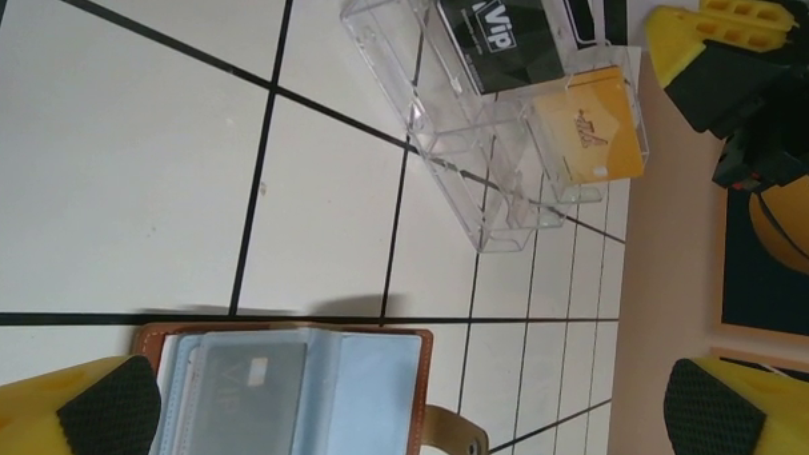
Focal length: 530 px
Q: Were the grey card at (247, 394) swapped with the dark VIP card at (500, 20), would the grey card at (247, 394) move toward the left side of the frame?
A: No
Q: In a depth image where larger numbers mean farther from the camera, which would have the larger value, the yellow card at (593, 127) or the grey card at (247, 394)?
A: The yellow card
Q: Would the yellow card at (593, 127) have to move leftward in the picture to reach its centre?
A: Yes
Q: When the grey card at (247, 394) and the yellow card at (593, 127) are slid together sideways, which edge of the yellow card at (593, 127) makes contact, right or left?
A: Left
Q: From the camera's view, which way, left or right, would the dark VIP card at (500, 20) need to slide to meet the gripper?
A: Left
